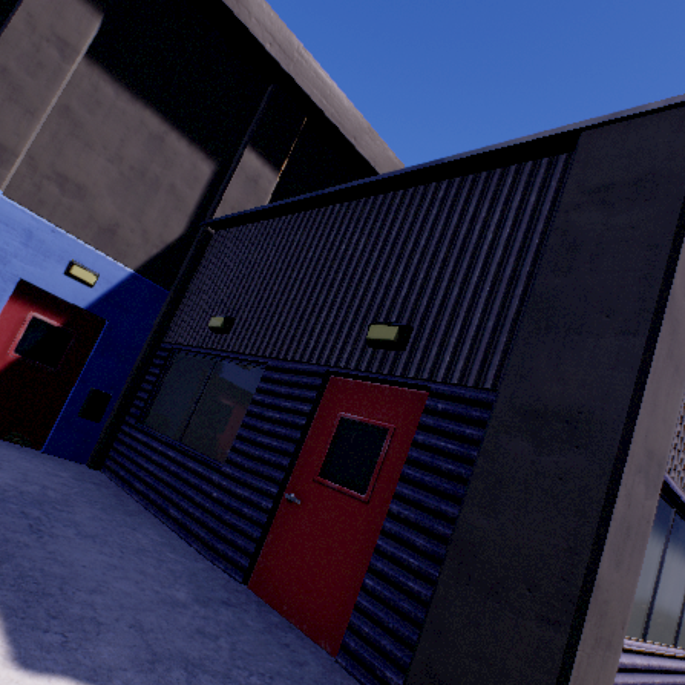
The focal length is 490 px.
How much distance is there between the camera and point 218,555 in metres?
5.47

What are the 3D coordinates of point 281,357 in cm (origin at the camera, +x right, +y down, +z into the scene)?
(-81, 22, 639)

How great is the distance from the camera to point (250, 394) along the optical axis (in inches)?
264

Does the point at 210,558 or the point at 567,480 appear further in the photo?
the point at 210,558

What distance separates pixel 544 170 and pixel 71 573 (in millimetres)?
5445

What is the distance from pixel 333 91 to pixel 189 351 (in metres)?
6.66

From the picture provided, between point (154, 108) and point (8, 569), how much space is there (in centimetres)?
830

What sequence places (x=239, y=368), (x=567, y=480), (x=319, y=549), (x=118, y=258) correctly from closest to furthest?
1. (x=567, y=480)
2. (x=319, y=549)
3. (x=239, y=368)
4. (x=118, y=258)

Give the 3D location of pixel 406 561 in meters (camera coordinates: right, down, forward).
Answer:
(0.52, 1.80, 3.94)

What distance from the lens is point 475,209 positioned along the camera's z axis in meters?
5.27

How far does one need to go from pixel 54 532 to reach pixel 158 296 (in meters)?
5.61

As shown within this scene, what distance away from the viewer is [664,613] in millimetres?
5454

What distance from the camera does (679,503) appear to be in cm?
515

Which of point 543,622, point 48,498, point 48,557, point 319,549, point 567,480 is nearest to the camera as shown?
point 543,622

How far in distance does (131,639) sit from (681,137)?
17.3 feet

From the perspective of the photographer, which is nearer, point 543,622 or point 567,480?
point 543,622

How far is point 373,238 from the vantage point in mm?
6227

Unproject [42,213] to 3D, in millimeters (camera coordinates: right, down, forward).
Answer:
(-4883, -2067, 7930)

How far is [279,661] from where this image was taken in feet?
11.7

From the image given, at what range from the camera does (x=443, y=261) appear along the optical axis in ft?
17.2

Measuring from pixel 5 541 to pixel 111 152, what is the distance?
702 cm

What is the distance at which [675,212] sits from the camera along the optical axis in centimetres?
362

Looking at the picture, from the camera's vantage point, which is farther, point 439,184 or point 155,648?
point 439,184
